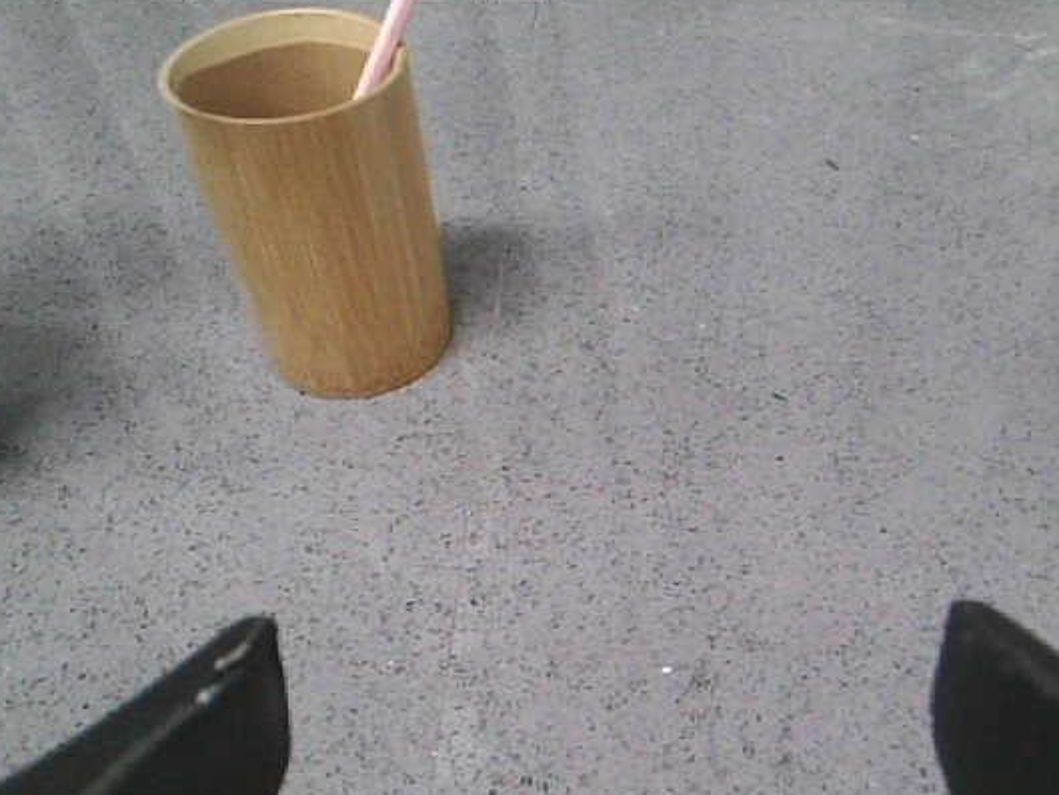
Going by the picture, should the bamboo cup be shifted left or right to make it more off-centre?
[a] left
[b] right
Answer:
a
If you guide a person sharing the camera's view toward the bamboo cup by clock directions, with 12 straight ahead, is it closer to 9 o'clock or 3 o'clock?
[a] 3 o'clock
[b] 9 o'clock
Answer:
b
